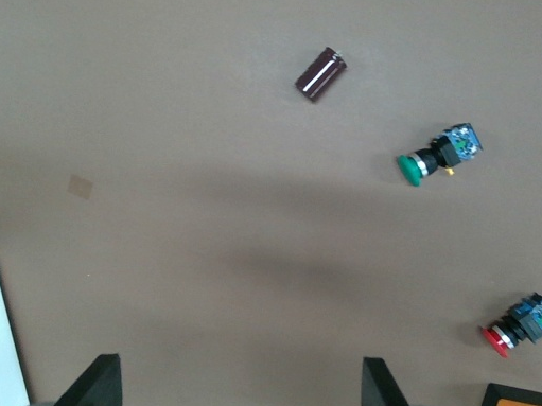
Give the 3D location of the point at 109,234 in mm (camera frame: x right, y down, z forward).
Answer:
(-205, 41, 520)

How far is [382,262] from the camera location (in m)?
0.485

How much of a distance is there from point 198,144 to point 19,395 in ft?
1.457

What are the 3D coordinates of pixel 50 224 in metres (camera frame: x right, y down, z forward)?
(-0.285, 0.028, 0.528)

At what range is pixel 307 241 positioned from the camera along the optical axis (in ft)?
1.610

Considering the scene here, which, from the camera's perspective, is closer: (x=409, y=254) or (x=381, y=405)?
(x=381, y=405)

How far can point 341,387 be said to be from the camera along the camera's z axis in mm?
522

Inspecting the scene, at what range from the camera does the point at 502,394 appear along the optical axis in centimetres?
47.5

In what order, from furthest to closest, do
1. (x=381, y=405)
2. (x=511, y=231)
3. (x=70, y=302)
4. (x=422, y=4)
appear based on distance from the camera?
(x=70, y=302) > (x=511, y=231) > (x=422, y=4) > (x=381, y=405)

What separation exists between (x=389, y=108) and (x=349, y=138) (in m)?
0.053

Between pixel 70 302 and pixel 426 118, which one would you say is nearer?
pixel 426 118

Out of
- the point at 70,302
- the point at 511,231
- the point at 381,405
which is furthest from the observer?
the point at 70,302

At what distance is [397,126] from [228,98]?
191mm

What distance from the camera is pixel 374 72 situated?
44.7 centimetres

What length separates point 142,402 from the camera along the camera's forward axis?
1.849ft

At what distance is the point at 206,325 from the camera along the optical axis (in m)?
0.528

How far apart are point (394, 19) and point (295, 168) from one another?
7.39 inches

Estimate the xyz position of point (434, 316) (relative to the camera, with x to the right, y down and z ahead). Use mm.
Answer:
(198, 137, 490)

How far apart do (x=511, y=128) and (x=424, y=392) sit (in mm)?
335

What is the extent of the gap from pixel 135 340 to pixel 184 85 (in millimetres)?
339

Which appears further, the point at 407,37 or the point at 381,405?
the point at 407,37

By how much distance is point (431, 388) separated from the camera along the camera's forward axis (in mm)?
508

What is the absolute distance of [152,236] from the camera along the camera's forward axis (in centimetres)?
51.4
